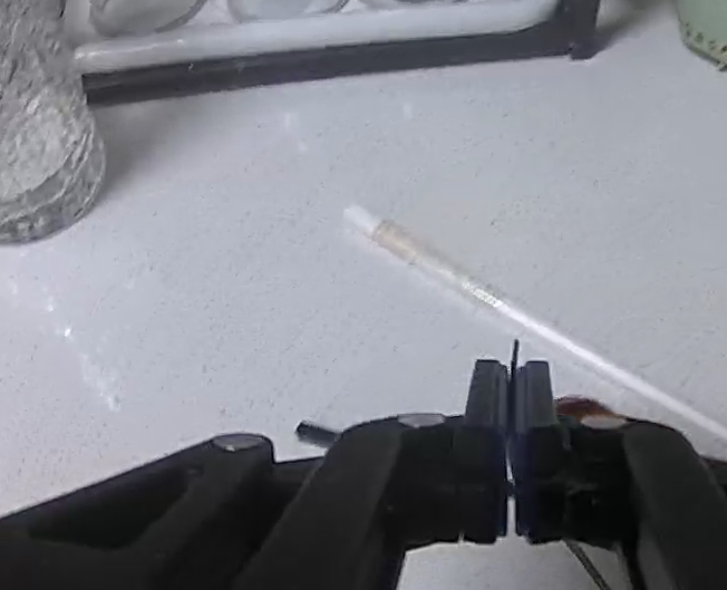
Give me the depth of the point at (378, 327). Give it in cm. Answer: The depth is 30.9 cm.
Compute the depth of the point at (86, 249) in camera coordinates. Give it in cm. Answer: 33.6 cm or so.
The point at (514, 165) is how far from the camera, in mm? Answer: It's 346 mm away.
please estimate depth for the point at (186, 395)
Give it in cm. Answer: 29.9 cm or so.
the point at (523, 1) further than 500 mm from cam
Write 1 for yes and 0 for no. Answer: 0
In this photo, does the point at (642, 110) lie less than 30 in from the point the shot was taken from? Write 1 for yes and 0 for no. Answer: 1
